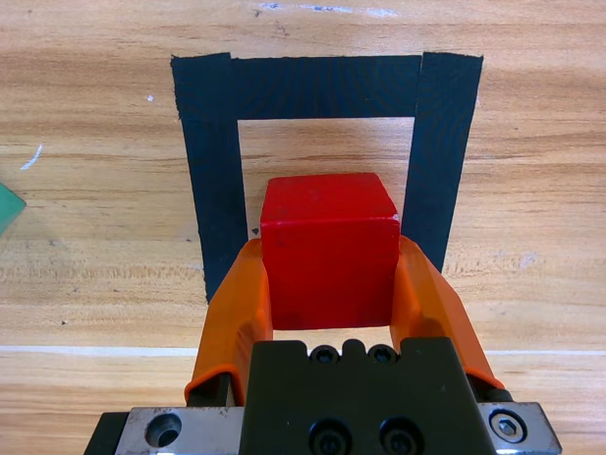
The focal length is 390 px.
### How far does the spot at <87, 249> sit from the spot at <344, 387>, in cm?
Roughly 13.7 centimeters.

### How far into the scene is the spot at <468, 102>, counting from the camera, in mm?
Roughly 132 millimeters.

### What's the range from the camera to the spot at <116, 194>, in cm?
Roughly 15.1 centimeters.

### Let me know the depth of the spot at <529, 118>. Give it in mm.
Roughly 134 millimeters.

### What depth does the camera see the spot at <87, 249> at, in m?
Roughly 0.162 meters.

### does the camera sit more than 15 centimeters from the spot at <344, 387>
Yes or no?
No.

